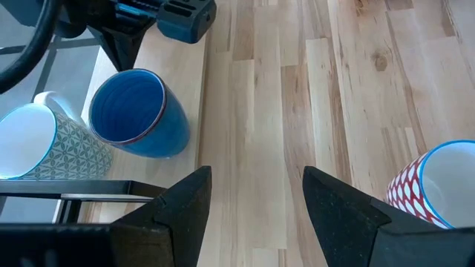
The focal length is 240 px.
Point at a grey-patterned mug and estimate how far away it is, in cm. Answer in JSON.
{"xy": [52, 150], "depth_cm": 24.0}
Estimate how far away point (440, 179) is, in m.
0.282
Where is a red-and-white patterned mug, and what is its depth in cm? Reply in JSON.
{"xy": [431, 188], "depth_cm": 29.1}
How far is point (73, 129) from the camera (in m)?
0.267
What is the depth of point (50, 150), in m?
0.238
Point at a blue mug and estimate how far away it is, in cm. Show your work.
Position in the image: (137, 118)
Edge pixels: (94, 95), (189, 130)
Size in pixels = sqrt((189 - 94)^2 + (130 - 95)^2) = 101 px
Actual size ≈ 10.9 cm
Depth = focal length * actual size / size in pixels = 240 * 10.9 / 101 = 25.9 cm
